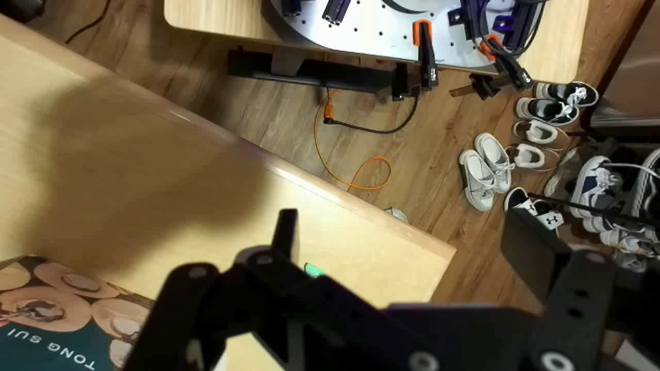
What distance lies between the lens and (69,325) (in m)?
0.45

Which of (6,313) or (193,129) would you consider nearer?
(6,313)

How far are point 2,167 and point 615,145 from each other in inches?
65.37

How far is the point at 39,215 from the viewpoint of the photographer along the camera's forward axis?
1.822 ft

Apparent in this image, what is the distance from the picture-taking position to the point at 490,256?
61.12 inches

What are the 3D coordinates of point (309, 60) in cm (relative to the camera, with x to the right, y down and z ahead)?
(-7.9, -42.7, 127.7)

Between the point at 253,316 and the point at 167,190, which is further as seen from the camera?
the point at 167,190

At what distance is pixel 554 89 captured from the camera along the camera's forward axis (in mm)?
1385

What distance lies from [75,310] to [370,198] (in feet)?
3.52

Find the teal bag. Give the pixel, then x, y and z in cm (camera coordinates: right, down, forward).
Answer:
[67, 329], at (-30.7, 16.6, 43.9)

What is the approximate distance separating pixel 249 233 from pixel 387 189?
905 millimetres

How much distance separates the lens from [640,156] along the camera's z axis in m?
1.24

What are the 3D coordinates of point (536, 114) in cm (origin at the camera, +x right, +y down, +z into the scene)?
(75.8, -26.9, 140.6)

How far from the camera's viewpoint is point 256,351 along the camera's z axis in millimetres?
631

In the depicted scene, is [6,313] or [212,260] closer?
[6,313]

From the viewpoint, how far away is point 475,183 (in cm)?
142.6

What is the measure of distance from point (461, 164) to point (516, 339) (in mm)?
1417

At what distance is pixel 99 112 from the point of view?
0.55 metres
